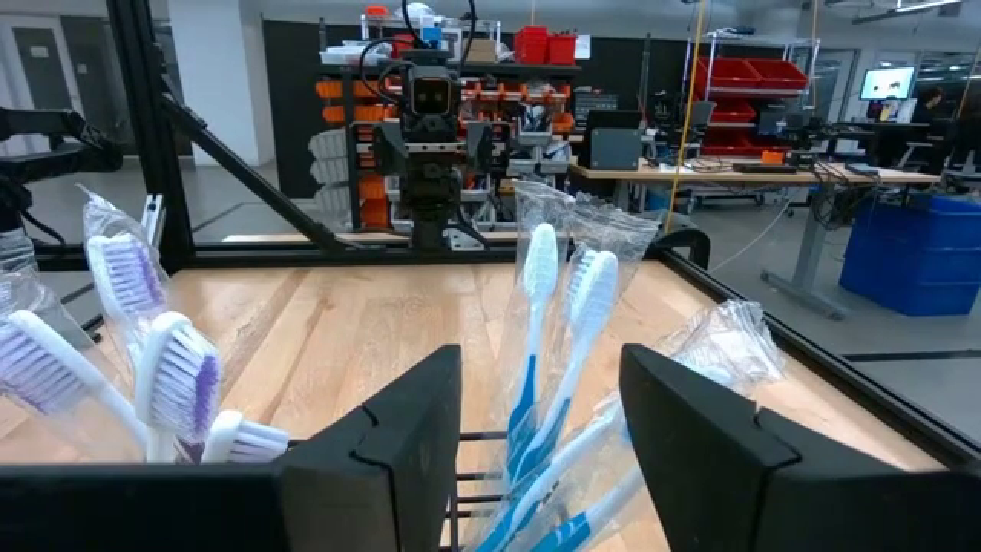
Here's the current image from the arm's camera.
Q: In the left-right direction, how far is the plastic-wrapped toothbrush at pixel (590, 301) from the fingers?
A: Right by 2.1 centimeters.
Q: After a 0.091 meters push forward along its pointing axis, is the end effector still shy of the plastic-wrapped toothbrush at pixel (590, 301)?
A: No.
